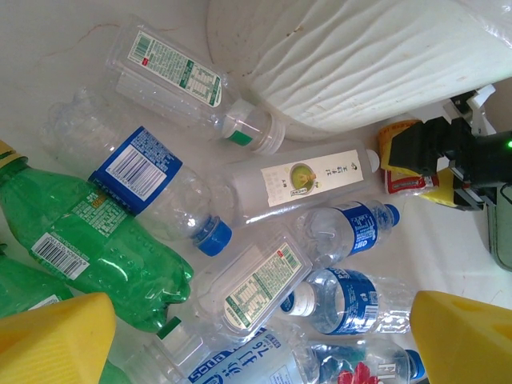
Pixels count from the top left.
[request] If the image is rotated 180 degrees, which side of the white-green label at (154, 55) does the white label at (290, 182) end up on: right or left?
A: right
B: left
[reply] B
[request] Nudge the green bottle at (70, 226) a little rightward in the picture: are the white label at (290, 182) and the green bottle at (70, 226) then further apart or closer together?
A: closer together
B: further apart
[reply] A
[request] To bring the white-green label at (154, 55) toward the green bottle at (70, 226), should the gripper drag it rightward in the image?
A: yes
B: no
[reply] B
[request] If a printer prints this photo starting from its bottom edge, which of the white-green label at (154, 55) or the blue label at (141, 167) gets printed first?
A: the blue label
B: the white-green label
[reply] A
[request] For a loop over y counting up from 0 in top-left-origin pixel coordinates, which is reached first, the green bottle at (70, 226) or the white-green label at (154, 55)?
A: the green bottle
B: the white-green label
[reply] B
